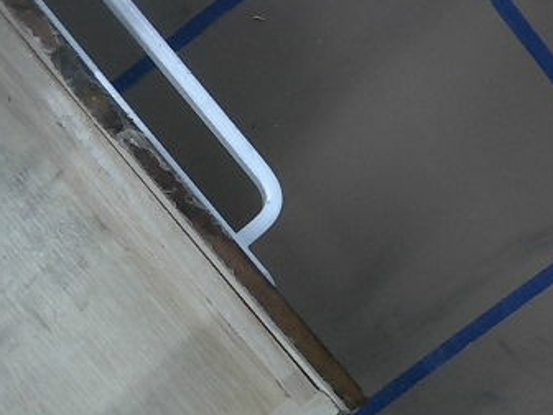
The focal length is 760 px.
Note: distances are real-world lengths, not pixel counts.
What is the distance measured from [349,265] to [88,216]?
0.169 m

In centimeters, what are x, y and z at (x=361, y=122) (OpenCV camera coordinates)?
(4.9, -4.9, 45.9)

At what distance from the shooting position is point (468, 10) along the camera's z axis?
462 millimetres

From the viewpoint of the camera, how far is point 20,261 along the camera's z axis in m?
0.346

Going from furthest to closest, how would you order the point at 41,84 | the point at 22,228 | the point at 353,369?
the point at 353,369, the point at 22,228, the point at 41,84

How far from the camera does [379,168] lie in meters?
0.458

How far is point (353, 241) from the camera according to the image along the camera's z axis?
0.456 m

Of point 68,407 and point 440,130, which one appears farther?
point 440,130

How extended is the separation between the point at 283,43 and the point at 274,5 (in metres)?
0.023

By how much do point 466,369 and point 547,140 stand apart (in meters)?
0.141

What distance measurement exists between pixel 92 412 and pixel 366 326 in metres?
0.179

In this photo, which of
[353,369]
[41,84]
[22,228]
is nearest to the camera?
[41,84]

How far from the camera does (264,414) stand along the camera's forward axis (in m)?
0.346

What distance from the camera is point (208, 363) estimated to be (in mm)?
347

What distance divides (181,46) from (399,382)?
23.8 cm

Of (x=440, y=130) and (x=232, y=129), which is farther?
(x=440, y=130)

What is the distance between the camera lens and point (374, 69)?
0.461 m

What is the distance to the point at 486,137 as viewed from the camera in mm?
458

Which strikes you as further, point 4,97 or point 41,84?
point 4,97

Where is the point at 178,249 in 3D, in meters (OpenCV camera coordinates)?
(-0.041, 0.018, 0.321)

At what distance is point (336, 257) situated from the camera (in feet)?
1.496

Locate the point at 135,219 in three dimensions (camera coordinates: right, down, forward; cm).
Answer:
(-6.5, 0.6, 35.1)

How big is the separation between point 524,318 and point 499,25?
0.171 m
